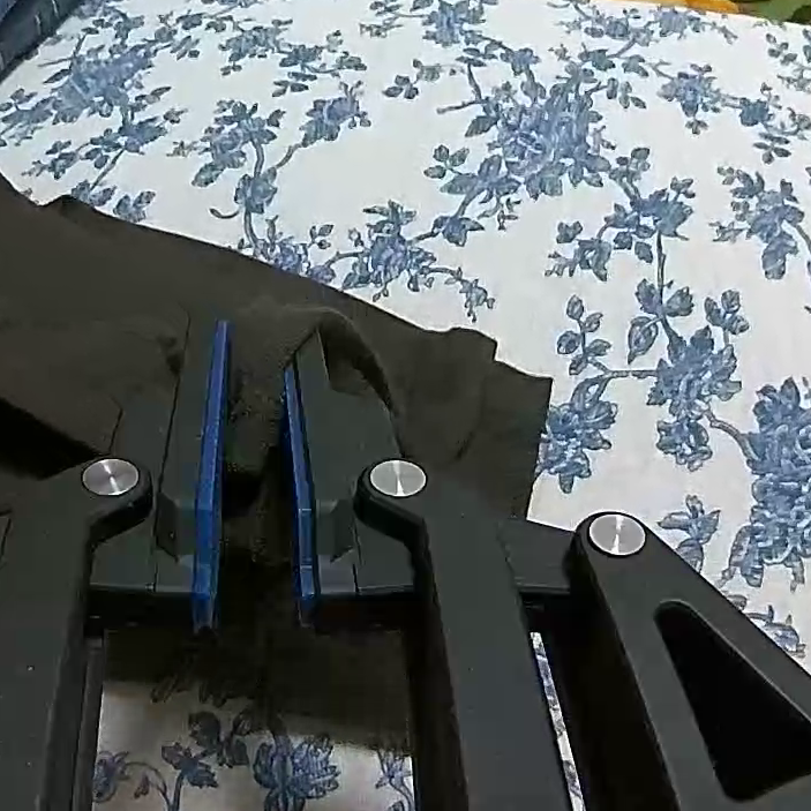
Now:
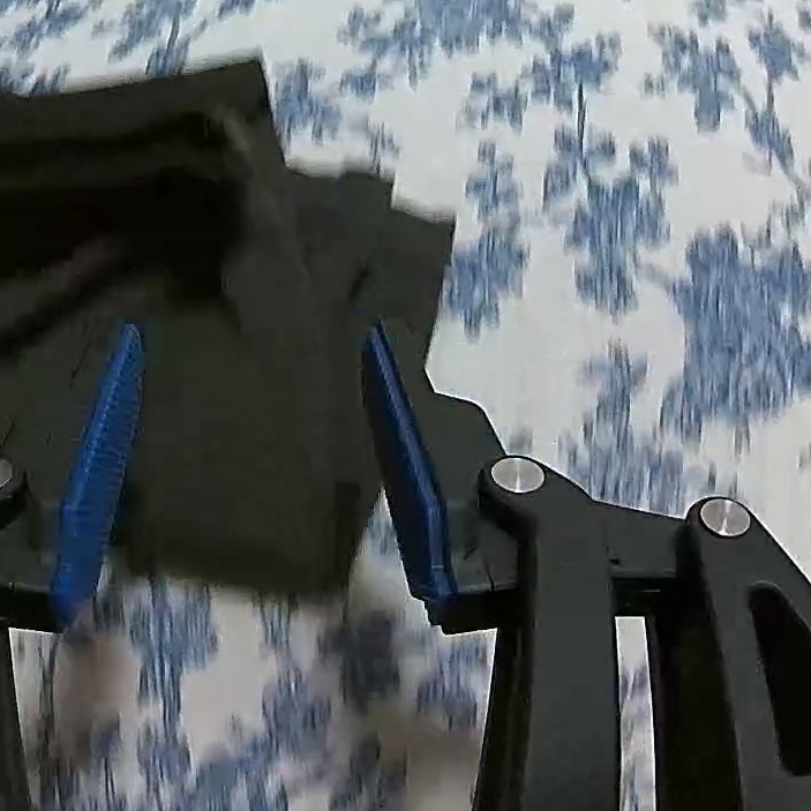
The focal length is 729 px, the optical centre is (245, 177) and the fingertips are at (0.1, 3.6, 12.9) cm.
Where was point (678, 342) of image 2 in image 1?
[746, 488]
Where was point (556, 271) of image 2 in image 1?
[640, 423]
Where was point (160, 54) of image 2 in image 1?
[248, 184]
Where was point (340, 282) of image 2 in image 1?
[445, 443]
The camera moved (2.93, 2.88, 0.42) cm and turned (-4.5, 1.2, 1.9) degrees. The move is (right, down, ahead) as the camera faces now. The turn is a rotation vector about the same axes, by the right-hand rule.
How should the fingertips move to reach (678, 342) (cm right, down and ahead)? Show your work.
Match in image 1: (746, 488)
Lens distortion: too large to triangulate
Depth by eye ~ 16.1 cm
Right of the camera ~ 11.2 cm
Down from the camera ~ 4.3 cm
Offset = (right, down, depth) - fingertips = (11.2, 4.3, 16.1) - (0.1, 3.6, 12.9) = (11.1, 0.7, 3.2) cm
Would closing now pinch that exact spot? no
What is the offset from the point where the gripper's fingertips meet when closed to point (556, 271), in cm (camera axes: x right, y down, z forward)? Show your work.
Match in image 1: (640, 423)
Lens distortion: too large to triangulate
Depth by eye ~ 18.5 cm
Right of the camera ~ 8.5 cm
Down from the camera ~ 2.6 cm
Offset = (right, down, depth) - fingertips = (8.5, 2.6, 18.5) - (0.1, 3.6, 12.9) = (8.4, -1.0, 5.6) cm
Would closing now pinch that exact spot? no
